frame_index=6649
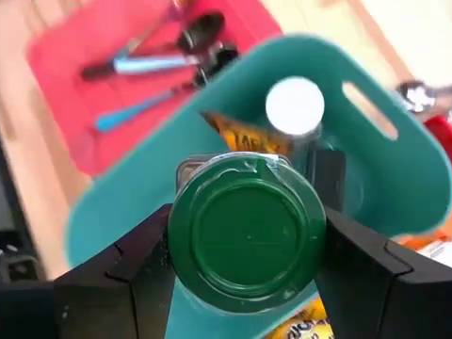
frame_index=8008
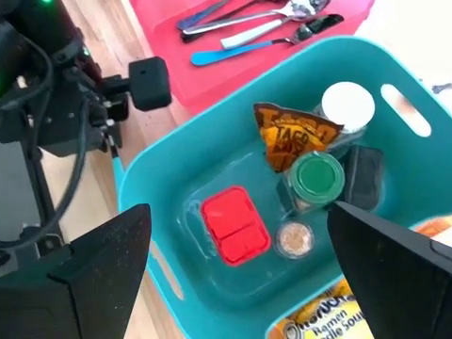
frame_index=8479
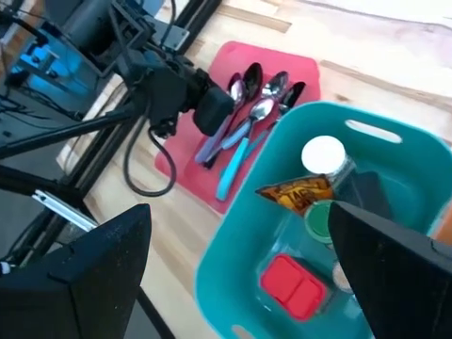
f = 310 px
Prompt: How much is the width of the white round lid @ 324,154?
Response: To grasp the white round lid @ 324,154, the gripper must open about 0.047 m.

